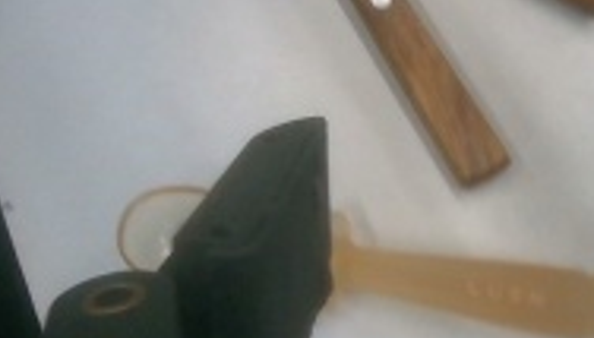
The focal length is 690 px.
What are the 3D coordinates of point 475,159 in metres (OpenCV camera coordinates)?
(0.049, -0.002, 0.184)

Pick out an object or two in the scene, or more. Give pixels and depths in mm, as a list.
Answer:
- amber plastic spoon (484, 289): 171 mm

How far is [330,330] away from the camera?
193 millimetres

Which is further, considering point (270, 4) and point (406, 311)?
point (270, 4)

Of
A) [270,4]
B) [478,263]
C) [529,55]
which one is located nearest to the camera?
[478,263]

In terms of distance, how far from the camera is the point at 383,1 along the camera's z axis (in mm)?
198

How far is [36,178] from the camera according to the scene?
0.220 m

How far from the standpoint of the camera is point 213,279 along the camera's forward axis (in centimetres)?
7.1

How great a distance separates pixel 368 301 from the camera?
0.193 m

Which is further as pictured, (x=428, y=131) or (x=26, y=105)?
(x=26, y=105)

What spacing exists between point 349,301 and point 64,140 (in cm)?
9.7

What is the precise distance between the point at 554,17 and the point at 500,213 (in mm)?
64

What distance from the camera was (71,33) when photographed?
0.229m

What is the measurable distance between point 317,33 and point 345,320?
86mm

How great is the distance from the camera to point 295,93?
0.210 metres

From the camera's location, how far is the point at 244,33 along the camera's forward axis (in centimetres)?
21.8

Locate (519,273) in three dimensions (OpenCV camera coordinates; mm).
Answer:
(57, 27, 171)

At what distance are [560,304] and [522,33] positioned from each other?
83mm
